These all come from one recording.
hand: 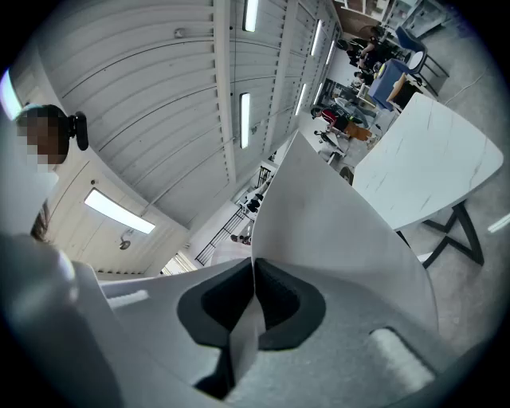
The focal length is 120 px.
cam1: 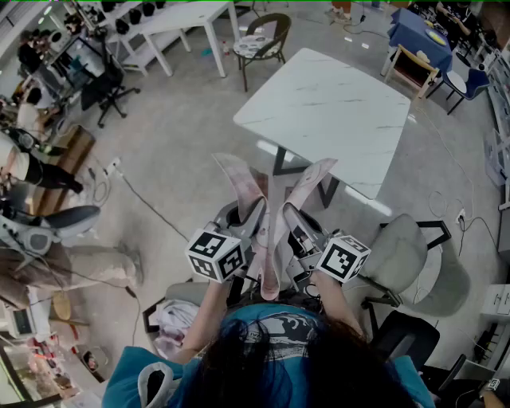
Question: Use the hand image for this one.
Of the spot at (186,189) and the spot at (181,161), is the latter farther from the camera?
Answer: Nope.

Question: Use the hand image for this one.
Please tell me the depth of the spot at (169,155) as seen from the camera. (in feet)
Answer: Approximately 5.2 ft.

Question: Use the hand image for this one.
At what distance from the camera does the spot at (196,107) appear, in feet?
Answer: 4.8 ft or so.

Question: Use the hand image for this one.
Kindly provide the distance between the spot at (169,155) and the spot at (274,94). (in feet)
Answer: Looks like 10.2 ft.

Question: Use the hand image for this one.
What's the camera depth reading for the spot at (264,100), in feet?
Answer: Its depth is about 8.5 ft.

